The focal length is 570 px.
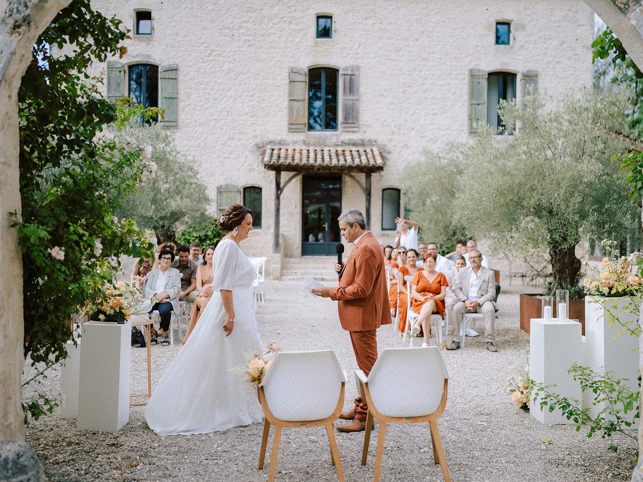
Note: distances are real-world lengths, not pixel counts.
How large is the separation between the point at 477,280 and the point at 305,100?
33.3ft

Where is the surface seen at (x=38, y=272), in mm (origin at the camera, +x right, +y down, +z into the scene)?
(-1464, 164, 3005)

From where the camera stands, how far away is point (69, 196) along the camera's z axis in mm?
3317

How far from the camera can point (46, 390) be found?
513cm

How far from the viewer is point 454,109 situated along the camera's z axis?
16.0m

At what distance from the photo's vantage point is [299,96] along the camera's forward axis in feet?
53.2

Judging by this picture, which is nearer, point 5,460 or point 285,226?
point 5,460

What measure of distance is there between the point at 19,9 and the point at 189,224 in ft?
37.9

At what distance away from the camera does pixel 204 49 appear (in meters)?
16.2

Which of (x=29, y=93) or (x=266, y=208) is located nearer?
(x=29, y=93)

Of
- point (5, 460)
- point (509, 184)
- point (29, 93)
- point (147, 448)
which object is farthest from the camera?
point (509, 184)

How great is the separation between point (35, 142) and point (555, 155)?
24.5 feet

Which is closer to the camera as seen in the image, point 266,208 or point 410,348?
point 410,348

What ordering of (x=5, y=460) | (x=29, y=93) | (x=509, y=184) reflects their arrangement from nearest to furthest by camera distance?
(x=5, y=460) → (x=29, y=93) → (x=509, y=184)

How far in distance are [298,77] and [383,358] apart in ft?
46.3

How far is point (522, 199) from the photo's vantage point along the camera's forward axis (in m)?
8.25

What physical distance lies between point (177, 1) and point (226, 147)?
14.0 ft

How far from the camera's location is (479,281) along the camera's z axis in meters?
7.49

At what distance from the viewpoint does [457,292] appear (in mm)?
7533

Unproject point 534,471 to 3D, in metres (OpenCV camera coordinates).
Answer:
(1.27, 1.38, 3.39)

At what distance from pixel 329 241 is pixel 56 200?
13.5 meters

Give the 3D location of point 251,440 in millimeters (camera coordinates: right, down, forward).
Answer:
(-477, 1371, 3950)

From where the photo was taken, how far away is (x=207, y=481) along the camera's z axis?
129 inches
